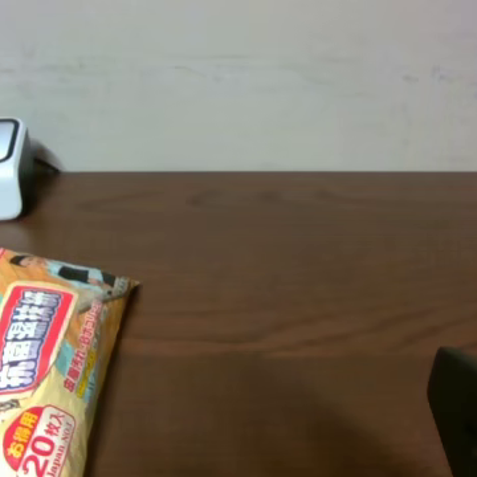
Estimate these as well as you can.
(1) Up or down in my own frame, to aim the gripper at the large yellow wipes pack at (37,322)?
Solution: Shift down.
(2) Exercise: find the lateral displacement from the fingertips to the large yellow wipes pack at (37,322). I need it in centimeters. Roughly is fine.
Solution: Close to 11 centimeters to the left.
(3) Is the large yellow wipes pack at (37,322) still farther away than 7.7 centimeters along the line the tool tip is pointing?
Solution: Yes
